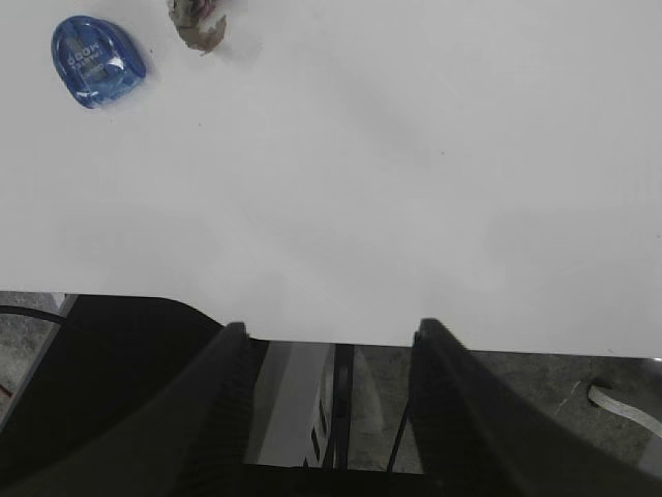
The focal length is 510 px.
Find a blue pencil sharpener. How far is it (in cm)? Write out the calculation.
Position in the image: (97, 61)
Edge pixels: (61, 78), (127, 37)
Size in the image = √((127 − 61)² + (78 − 37)²) = 78 px
True size ≈ 3.7 cm
Distance = focal length × true size / size in the image = 510 × 3.7 / 78 = 24.2 cm
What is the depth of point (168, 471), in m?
0.064
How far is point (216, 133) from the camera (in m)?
0.269
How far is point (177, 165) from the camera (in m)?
0.275
